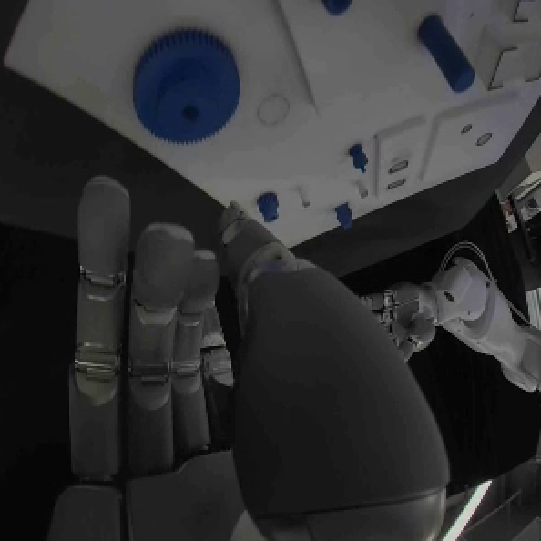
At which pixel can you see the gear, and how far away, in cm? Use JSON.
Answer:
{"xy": [184, 86], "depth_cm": 10.8}

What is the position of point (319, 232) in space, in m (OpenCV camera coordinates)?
(0.080, -0.050, 0.394)

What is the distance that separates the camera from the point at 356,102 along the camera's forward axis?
17.3cm

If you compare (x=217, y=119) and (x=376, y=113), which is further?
(x=376, y=113)

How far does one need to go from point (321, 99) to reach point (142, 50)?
108 millimetres

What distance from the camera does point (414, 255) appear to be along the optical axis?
50.57 inches

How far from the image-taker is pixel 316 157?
0.225m

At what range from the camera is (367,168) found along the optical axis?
25.8 cm

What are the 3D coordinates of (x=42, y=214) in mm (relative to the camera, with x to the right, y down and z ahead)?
(-199, -47, 156)

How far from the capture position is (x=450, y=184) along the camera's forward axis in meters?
0.341

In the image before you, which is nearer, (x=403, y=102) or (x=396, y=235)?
(x=403, y=102)

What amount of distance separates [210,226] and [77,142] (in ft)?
0.564

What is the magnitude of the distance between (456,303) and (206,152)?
0.402 meters

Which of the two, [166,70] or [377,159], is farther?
[377,159]

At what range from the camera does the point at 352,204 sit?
1.091ft

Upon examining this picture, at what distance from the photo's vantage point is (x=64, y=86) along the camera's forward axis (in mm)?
91

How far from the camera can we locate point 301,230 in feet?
1.207

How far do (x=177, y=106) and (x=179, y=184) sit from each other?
0.093m
